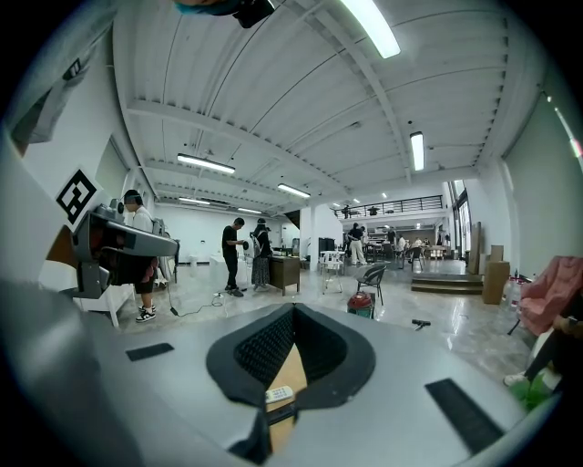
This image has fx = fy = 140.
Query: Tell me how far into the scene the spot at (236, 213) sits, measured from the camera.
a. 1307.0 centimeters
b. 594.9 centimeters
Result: b
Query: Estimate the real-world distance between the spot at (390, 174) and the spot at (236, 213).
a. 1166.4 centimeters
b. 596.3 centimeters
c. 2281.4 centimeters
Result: b
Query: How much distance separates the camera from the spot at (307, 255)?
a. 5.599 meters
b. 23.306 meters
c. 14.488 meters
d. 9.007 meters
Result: a
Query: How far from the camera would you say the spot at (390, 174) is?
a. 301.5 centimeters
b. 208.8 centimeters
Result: a
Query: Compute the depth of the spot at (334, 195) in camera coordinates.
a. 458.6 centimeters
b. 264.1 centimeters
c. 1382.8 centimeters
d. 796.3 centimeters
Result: a
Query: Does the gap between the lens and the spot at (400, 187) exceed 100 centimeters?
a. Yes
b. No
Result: a
